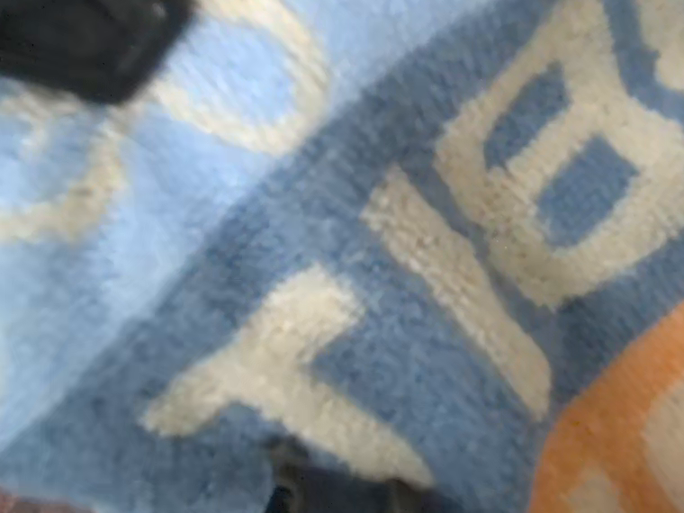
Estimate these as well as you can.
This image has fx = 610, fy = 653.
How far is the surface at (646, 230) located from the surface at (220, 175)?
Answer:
They're about 2.6in apart.
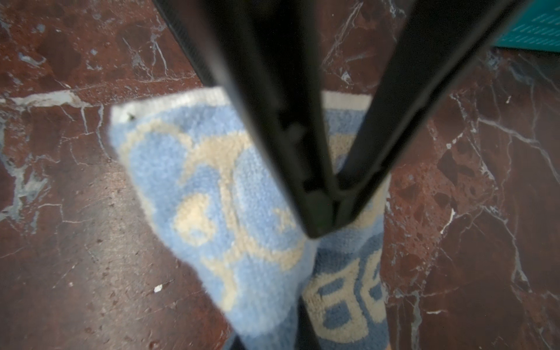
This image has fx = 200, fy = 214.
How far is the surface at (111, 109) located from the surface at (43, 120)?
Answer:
They're about 1.6in apart.
